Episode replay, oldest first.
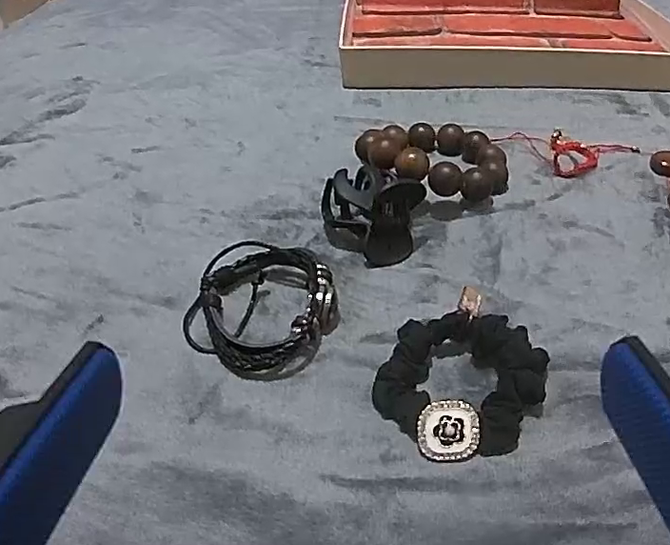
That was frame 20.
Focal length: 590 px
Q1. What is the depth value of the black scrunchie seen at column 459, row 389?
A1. approximately 0.233 m

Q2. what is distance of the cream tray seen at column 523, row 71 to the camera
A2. approximately 0.425 m

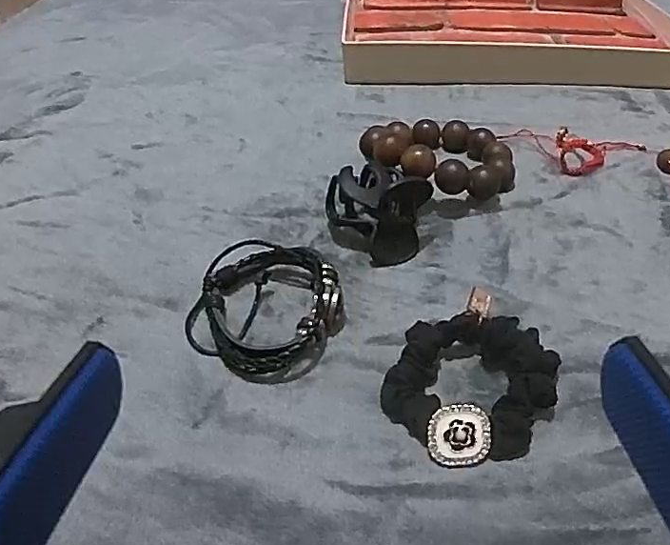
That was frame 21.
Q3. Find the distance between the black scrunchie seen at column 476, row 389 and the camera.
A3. approximately 0.228 m

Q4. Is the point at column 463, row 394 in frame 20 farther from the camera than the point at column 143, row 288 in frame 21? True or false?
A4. false

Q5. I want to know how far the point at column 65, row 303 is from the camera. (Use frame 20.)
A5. approximately 0.280 m

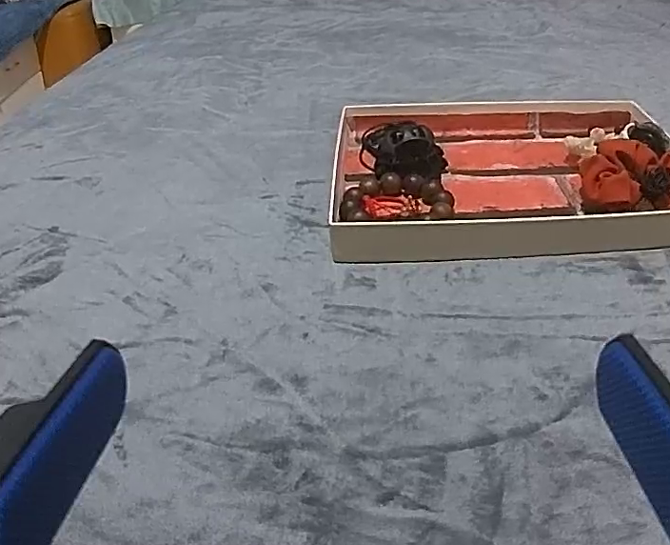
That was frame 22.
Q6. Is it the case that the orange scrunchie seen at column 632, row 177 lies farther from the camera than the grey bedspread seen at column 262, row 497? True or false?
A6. true

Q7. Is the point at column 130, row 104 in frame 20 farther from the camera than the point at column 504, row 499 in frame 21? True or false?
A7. true

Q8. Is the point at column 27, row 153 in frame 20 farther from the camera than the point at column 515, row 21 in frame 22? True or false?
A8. false

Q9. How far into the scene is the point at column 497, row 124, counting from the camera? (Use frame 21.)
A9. approximately 0.385 m

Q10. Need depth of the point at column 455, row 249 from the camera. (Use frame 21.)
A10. approximately 0.295 m

